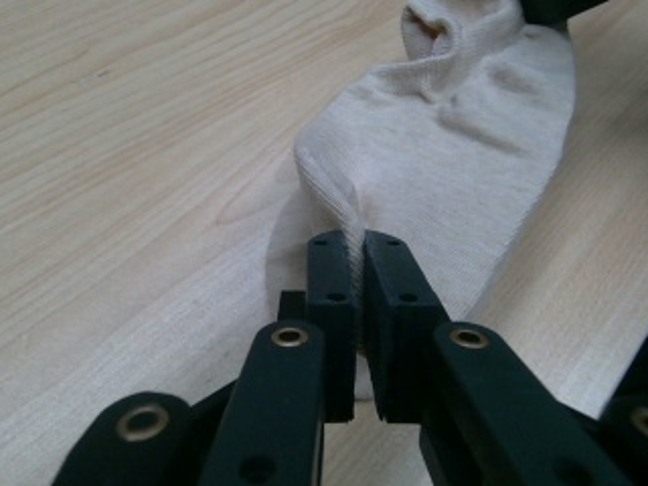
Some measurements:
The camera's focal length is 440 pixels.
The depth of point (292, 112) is 205 millimetres.
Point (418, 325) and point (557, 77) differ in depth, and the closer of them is point (418, 325).
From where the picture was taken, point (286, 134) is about 197 millimetres away.
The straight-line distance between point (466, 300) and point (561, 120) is 96 millimetres.
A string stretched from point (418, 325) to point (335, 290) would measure 16 millimetres.
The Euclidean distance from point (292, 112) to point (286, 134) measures 15 millimetres.
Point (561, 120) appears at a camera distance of 169 millimetres.
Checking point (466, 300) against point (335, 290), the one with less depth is point (335, 290).
